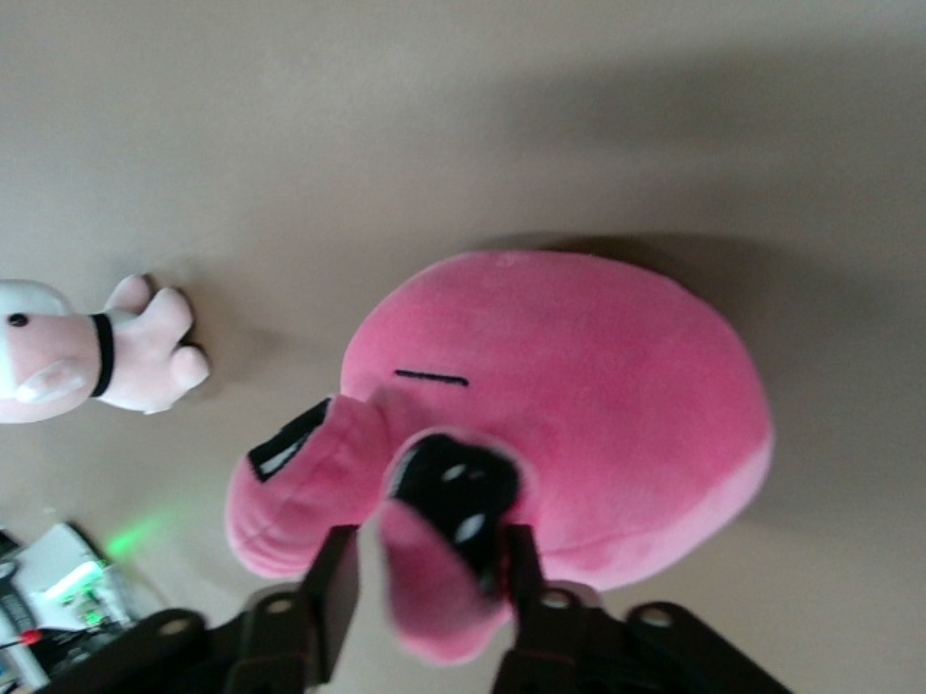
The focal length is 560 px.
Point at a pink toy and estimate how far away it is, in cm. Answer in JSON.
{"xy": [565, 393], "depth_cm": 18.4}
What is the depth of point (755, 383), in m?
0.21
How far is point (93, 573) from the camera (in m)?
1.01
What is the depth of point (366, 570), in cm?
52.4
